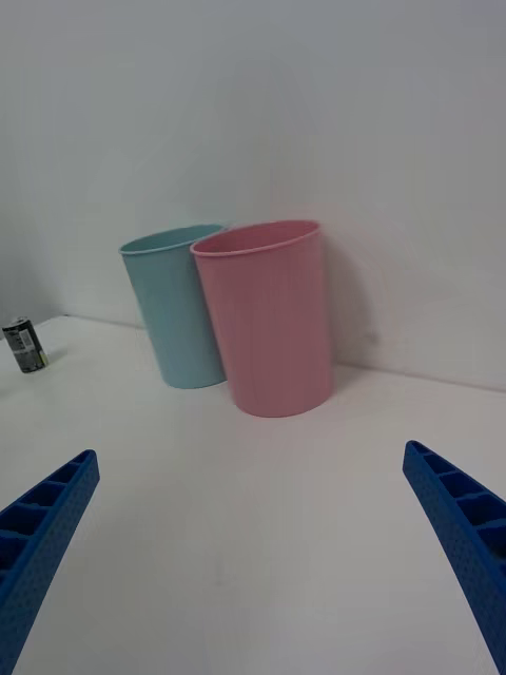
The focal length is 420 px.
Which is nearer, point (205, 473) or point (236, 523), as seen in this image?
point (236, 523)

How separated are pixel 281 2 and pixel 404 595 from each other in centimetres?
59.4

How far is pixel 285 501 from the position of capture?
408 millimetres

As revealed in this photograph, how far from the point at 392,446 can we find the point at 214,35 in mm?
547

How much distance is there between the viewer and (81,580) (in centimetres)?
36.4

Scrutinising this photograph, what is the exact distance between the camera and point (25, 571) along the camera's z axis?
0.098 meters

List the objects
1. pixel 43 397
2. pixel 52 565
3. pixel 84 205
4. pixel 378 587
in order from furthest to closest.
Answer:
pixel 84 205 > pixel 43 397 > pixel 378 587 > pixel 52 565

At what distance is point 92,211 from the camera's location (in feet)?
2.772

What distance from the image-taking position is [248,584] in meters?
0.334

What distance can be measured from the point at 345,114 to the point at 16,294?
3.583 ft

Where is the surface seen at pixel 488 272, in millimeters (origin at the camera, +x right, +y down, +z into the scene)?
(267, -76, 457)

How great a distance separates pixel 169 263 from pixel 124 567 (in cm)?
35.6

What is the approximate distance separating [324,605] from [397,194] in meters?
0.423

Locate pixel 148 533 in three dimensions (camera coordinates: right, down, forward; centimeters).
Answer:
(-9.7, 18.7, 40.0)

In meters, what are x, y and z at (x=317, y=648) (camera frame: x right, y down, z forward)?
(0.048, 0.213, 0.283)

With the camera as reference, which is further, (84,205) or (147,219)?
(84,205)

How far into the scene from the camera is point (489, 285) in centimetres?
46.2

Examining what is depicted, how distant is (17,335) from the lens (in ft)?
2.577

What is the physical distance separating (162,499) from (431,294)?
39.4 cm

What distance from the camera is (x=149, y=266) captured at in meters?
0.554

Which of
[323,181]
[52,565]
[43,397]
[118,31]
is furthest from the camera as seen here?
[43,397]

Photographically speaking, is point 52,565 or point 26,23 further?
point 26,23

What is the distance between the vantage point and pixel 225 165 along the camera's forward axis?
0.602m
